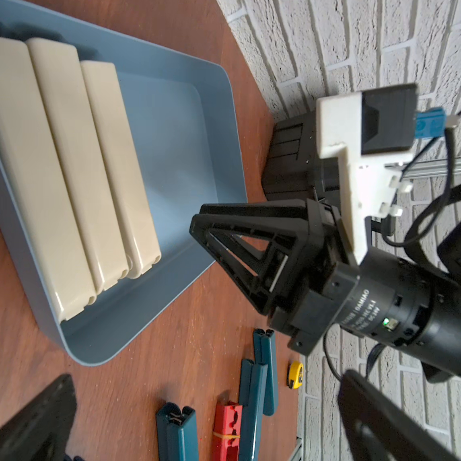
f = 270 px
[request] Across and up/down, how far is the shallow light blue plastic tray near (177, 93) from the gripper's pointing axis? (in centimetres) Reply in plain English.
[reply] Shift 3.8 centimetres left and 7.5 centimetres up.
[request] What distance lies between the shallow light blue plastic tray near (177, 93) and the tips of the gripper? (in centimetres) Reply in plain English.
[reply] Estimated at 28.4 centimetres.
